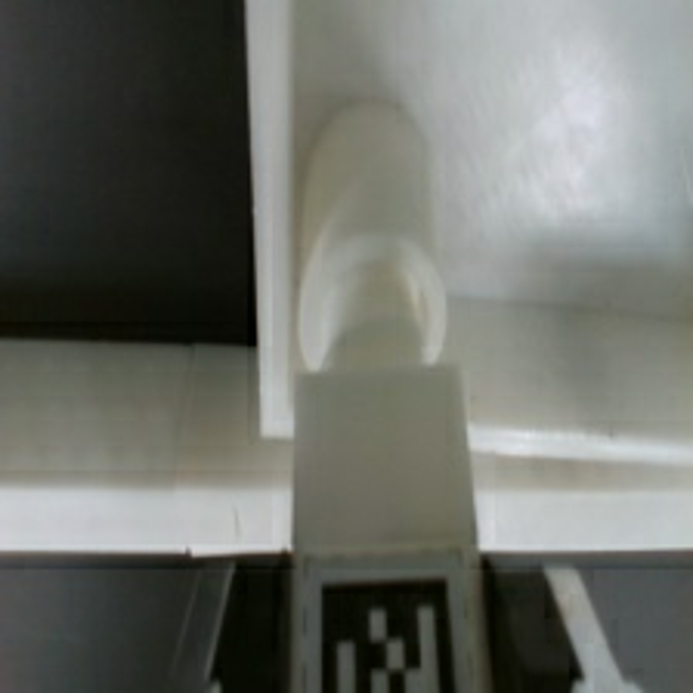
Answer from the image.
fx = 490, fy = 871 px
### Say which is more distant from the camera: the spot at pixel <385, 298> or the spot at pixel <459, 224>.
the spot at pixel <459, 224>

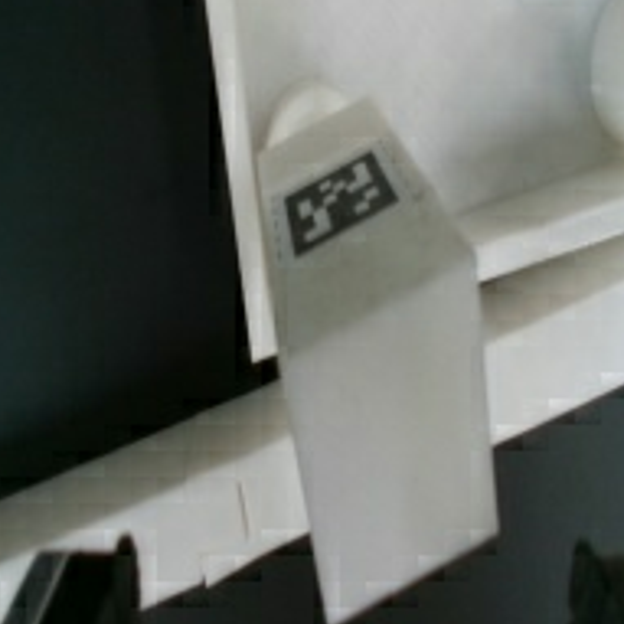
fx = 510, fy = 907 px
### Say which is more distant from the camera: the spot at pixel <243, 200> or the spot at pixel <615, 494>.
the spot at pixel <615, 494>

